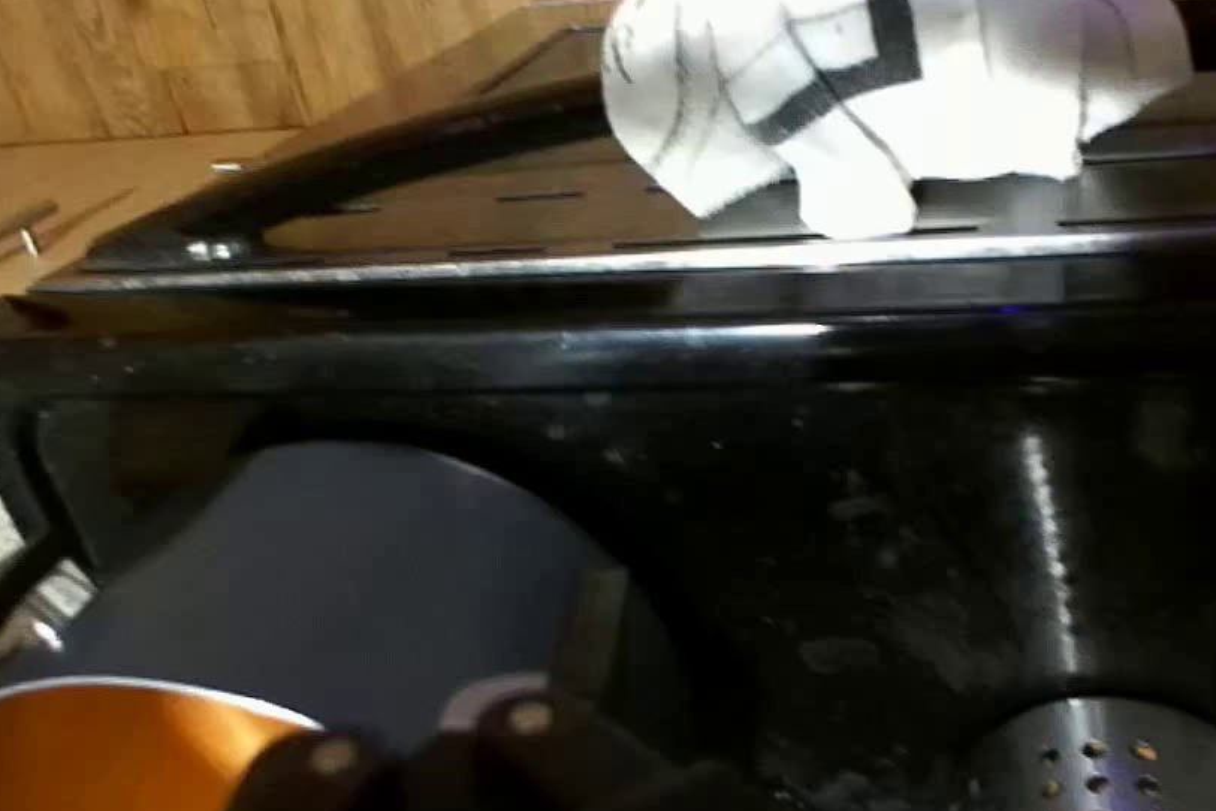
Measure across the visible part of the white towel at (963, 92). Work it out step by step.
Actual span ≈ 17.9 cm
Opposite edges: (605, 92), (1165, 92)
Span in pixels = 1165 − 605 = 560 px
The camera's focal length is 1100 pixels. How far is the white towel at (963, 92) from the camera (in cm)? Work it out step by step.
Distance = focal length × actual span ÷ span in pixels = 1100 × 17.9 ÷ 560 = 35.2 cm
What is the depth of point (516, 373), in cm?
35.2
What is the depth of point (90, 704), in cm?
38.8
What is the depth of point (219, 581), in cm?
29.3
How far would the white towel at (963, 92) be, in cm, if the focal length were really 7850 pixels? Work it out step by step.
Distance = focal length × actual span ÷ span in pixels = 7850 × 17.9 ÷ 560 = 250.9 cm
